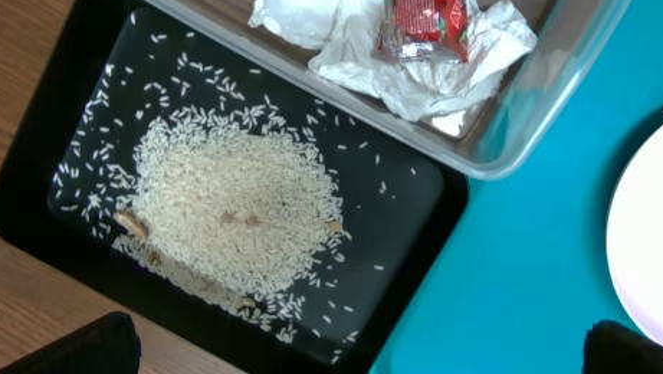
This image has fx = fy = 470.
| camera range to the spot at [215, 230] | 0.34 metres |
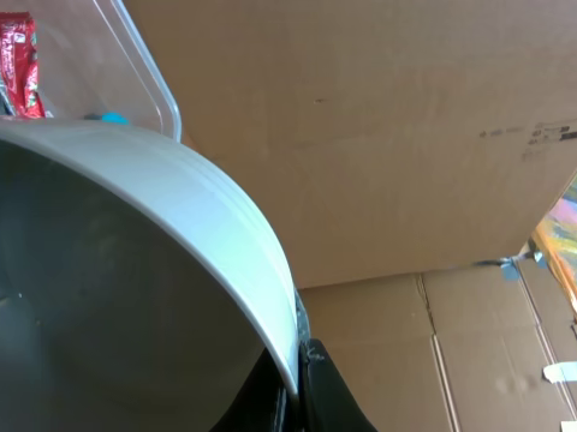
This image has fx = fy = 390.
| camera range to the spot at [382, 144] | 0.72 metres |
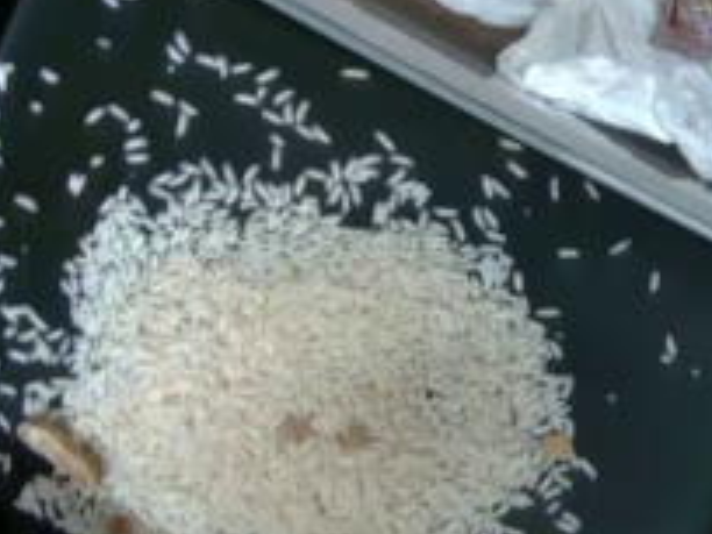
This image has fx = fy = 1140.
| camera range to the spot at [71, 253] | 0.36 metres |
